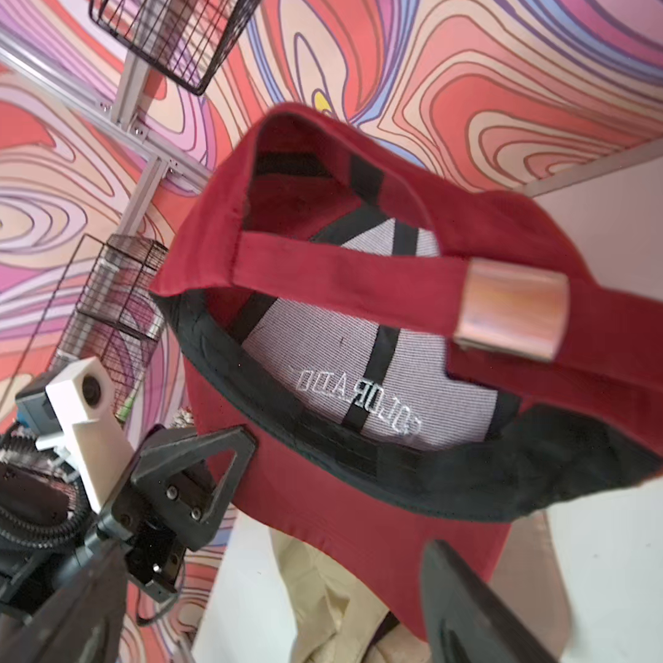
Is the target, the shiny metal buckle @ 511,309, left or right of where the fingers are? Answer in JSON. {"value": "right"}
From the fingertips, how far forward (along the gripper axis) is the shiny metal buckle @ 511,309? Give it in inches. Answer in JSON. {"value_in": 0.8}
